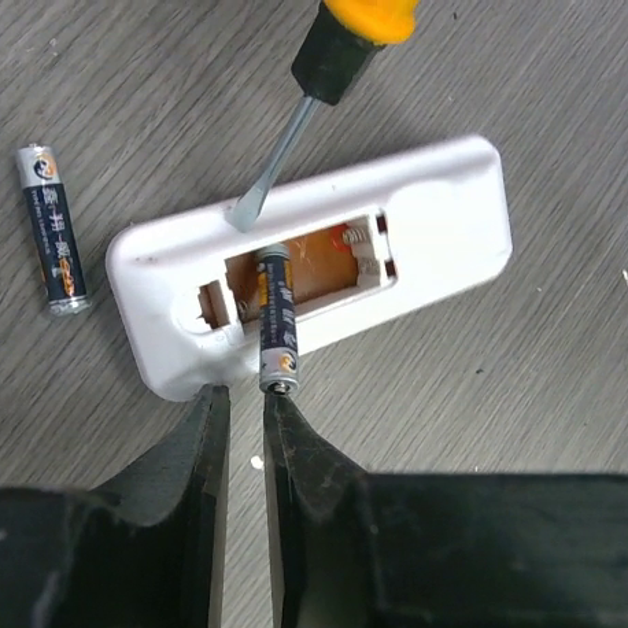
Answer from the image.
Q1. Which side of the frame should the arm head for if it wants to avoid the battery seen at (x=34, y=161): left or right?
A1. right

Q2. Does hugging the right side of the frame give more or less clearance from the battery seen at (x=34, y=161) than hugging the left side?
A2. more

